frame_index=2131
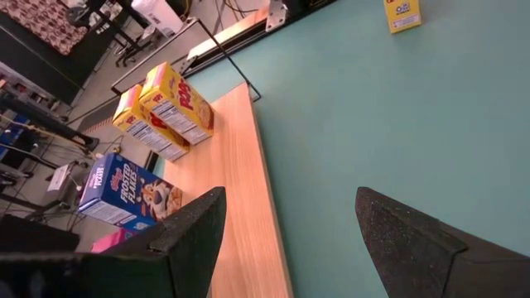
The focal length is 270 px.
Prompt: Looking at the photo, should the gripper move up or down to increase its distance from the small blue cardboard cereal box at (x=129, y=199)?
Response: Up.

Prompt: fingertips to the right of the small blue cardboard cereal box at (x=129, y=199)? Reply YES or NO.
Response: YES.

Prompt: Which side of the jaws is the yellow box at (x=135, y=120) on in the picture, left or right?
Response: Left.

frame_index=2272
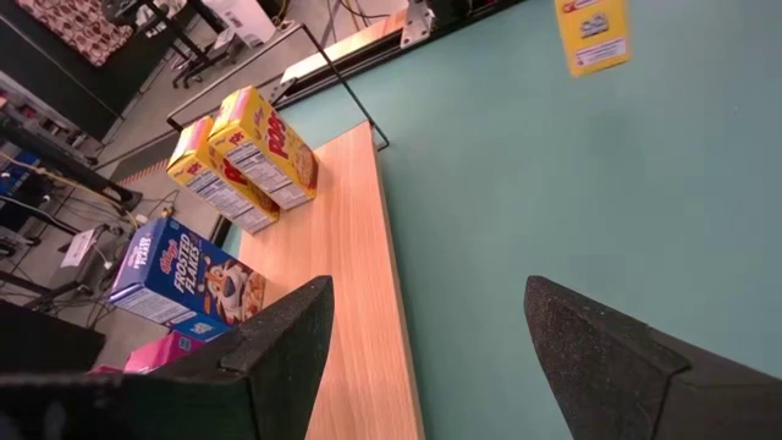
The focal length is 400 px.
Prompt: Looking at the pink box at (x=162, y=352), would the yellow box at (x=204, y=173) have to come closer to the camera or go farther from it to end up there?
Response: Closer.

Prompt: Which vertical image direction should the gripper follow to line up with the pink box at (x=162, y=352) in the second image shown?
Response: Down.

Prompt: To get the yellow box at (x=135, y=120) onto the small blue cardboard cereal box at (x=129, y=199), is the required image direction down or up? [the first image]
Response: Down.

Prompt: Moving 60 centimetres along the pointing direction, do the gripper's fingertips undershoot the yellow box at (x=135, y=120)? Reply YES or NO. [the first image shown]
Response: NO.

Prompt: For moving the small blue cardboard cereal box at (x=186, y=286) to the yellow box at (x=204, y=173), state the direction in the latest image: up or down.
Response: Up.

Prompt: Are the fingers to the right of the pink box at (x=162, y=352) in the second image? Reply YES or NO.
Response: YES.

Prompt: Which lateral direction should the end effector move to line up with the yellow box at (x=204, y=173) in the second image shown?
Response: Left.

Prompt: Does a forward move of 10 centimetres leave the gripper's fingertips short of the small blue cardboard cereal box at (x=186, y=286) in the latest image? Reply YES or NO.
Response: YES.

